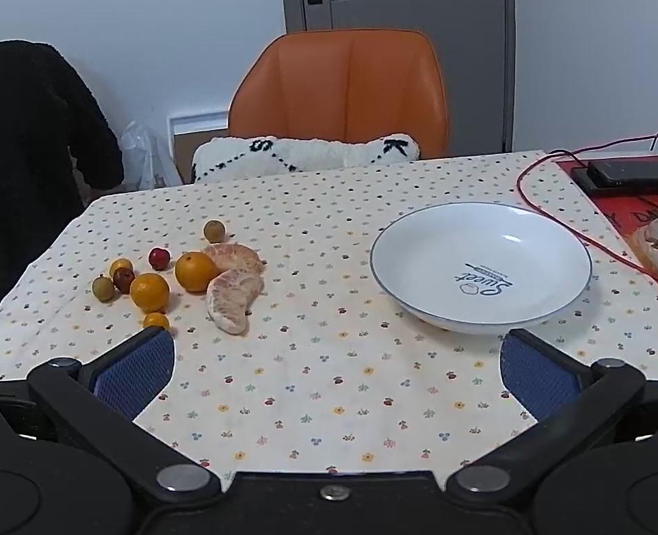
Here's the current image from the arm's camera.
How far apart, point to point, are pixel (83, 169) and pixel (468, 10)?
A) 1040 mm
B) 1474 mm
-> B) 1474 mm
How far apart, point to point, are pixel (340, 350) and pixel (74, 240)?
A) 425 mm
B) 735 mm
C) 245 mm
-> A) 425 mm
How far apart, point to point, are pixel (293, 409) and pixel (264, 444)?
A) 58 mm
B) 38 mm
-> B) 38 mm
